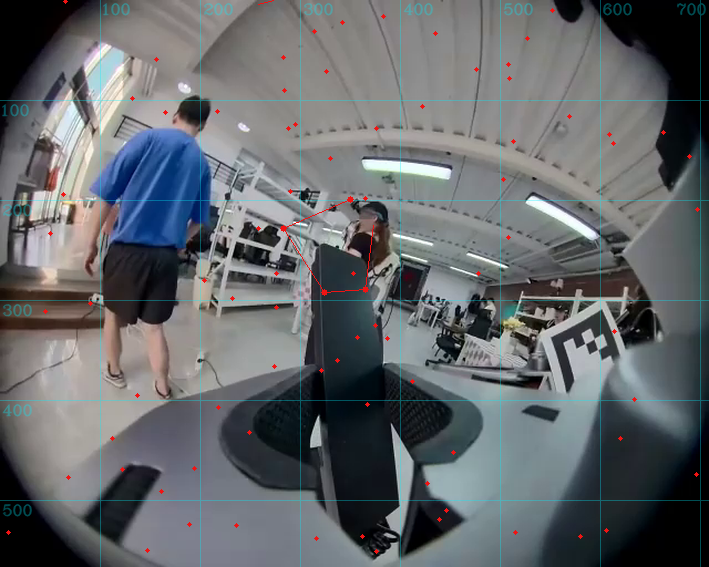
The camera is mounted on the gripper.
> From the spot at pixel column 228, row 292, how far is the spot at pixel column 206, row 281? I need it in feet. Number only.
1.4
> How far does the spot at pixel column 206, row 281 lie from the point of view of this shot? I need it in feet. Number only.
5.8
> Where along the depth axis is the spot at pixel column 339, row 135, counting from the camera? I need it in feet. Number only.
6.1
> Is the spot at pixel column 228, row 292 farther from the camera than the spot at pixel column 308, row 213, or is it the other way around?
spot at pixel column 308, row 213
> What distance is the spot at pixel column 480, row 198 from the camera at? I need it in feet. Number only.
7.1
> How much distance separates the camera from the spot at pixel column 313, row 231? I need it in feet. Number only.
11.8
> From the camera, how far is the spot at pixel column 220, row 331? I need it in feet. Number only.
5.1
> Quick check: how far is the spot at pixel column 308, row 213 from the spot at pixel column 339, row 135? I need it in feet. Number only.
4.7
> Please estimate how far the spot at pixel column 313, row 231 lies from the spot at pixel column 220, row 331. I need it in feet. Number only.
9.0
